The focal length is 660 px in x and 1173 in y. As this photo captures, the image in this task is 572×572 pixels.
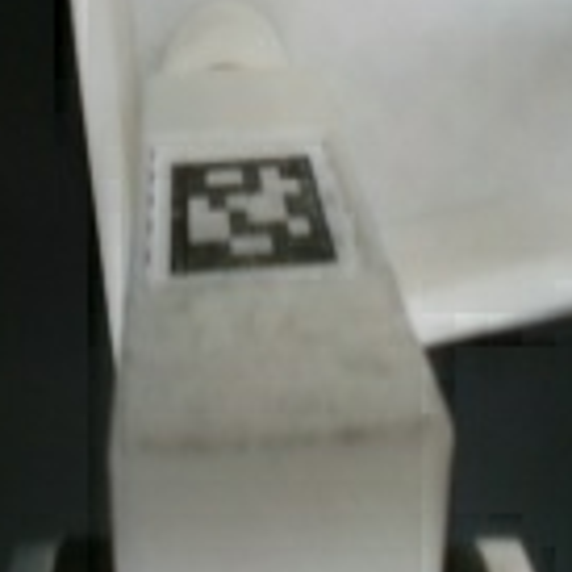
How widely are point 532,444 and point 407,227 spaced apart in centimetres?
4.8

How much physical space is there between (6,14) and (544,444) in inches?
5.67

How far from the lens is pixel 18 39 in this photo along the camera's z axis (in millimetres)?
142

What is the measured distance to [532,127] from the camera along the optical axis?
0.519 feet

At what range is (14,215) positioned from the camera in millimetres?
150

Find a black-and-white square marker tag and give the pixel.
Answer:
(252, 215)

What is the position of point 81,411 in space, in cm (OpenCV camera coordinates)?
(-5.1, 1.8, 16.1)

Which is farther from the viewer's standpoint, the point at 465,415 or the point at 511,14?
the point at 465,415

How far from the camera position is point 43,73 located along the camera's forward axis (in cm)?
14.4

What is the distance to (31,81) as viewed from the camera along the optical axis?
144mm

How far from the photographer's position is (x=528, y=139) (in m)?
0.159

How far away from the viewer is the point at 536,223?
163mm

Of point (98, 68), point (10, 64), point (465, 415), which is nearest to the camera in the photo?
point (98, 68)

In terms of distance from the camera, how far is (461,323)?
0.164 meters

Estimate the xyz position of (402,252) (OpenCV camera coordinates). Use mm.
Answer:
(27, -5, 159)

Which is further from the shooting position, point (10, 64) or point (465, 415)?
point (465, 415)

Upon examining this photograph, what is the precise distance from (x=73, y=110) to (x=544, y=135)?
0.109 m

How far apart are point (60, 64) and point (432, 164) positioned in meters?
0.087
